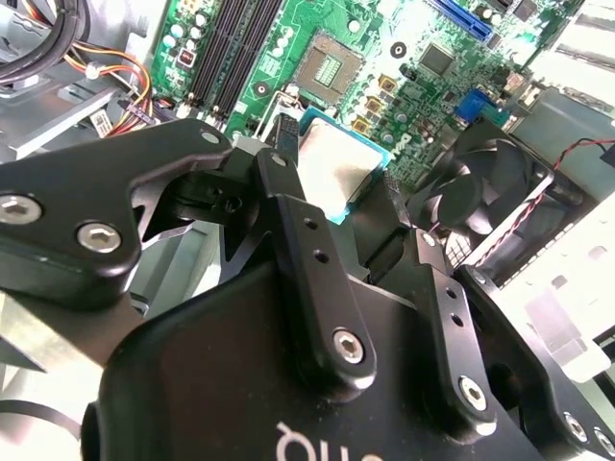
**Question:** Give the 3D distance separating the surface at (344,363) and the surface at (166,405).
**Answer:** approx. 28mm

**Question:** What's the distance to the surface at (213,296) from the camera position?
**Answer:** approx. 71mm

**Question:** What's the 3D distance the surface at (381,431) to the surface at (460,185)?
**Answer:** approx. 204mm

